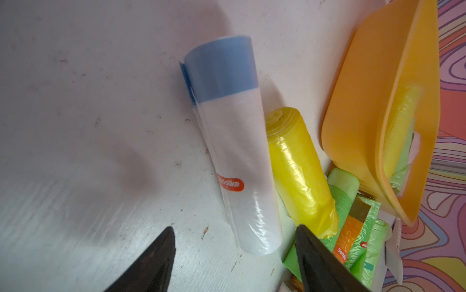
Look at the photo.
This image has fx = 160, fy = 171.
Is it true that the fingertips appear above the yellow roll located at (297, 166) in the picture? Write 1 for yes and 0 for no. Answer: 0
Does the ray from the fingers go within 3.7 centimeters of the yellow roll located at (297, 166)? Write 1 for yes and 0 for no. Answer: 0
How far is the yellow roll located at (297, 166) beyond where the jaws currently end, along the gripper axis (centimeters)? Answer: 5.2 centimeters
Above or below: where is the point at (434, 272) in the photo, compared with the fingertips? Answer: below
